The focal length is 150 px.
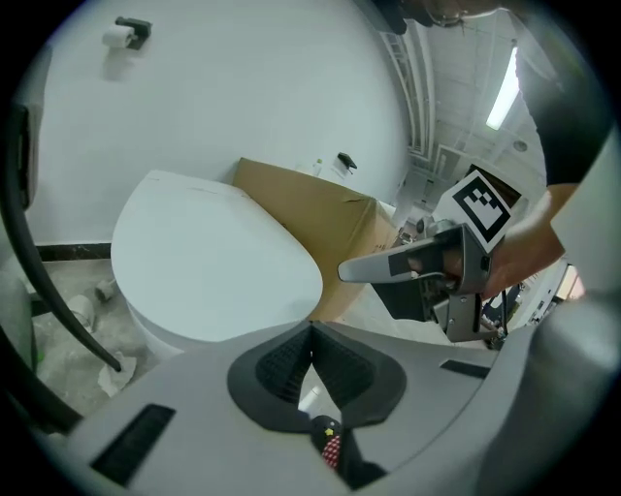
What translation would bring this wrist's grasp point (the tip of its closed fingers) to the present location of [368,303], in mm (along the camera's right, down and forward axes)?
(515, 426, 1070)

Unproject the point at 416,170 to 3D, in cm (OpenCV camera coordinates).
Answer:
(295.7, -214.7, 317.5)

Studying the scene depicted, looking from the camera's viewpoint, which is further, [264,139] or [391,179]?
[391,179]

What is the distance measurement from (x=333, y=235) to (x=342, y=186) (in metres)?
0.132

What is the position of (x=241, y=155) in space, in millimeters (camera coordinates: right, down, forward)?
(-382, -536, 717)

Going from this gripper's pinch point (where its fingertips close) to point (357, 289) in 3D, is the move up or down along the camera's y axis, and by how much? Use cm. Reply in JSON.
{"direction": "down", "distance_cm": 12.9}

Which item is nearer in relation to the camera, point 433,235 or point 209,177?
point 433,235

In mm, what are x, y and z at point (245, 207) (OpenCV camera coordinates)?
(-201, -131, 440)

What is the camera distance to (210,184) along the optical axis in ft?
1.608

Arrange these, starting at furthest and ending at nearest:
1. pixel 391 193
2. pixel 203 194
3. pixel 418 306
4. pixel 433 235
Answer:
pixel 391 193
pixel 203 194
pixel 418 306
pixel 433 235

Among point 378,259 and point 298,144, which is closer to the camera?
point 378,259

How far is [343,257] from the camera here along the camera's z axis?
1.223ft

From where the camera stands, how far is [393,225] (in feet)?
1.876

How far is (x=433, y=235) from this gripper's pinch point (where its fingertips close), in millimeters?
130

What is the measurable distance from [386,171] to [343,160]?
56.92 inches

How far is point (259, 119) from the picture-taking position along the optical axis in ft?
2.157

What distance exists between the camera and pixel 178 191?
0.311 metres

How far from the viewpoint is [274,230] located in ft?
1.259

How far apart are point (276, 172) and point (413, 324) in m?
1.691

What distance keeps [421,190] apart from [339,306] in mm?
4825

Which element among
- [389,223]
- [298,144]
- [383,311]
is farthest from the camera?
[383,311]

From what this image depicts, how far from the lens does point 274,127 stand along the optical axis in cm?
74.1

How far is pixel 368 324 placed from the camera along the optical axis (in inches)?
37.12

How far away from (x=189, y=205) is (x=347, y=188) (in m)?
0.383

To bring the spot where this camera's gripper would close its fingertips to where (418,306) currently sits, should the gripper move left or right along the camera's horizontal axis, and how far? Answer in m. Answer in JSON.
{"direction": "right", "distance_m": 0.126}

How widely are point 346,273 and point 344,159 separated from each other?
4.783 ft

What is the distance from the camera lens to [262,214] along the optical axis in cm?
45.4
